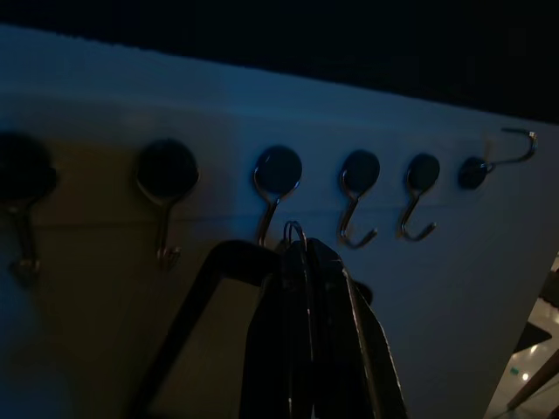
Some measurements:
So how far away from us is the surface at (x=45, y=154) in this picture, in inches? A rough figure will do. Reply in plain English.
The depth of the surface at (x=45, y=154) is 4 in.
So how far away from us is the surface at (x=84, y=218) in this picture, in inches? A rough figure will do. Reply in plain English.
The depth of the surface at (x=84, y=218) is 4 in.
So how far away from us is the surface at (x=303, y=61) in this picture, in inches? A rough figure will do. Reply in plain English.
The depth of the surface at (x=303, y=61) is 5 in.
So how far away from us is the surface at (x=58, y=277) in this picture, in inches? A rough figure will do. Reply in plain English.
The depth of the surface at (x=58, y=277) is 4 in.
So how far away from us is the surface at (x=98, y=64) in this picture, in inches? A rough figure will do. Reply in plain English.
The depth of the surface at (x=98, y=64) is 4 in.
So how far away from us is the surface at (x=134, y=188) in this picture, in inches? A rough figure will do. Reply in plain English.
The depth of the surface at (x=134, y=188) is 4 in.
